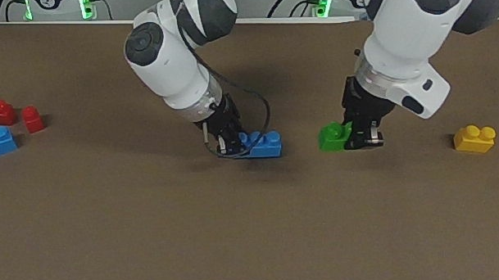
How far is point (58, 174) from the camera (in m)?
0.99
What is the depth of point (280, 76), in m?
1.14
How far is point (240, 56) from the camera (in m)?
1.18
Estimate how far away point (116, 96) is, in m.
1.11
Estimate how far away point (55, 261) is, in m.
0.89
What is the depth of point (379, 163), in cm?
101.6
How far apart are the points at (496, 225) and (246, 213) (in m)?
0.47
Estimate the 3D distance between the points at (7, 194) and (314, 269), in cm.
58.9
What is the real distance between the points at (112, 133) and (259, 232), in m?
0.36
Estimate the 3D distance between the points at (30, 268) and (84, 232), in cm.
10.8
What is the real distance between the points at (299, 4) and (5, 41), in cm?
79.8
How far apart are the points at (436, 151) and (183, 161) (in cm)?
51.8
